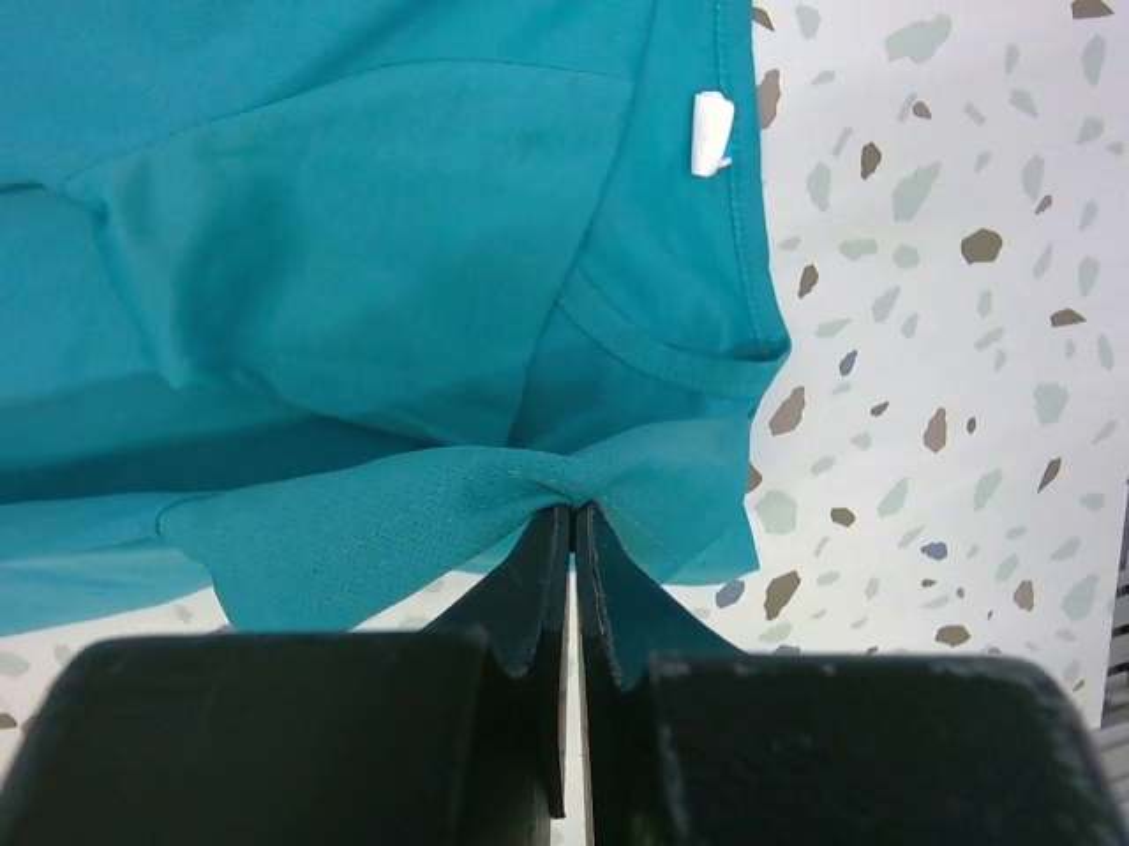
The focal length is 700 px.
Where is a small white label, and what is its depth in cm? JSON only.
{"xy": [715, 113], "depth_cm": 23.7}
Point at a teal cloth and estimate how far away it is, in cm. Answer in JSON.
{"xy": [374, 282], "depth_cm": 23.3}
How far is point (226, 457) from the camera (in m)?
0.24
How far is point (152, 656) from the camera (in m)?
0.03
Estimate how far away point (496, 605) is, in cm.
8.8
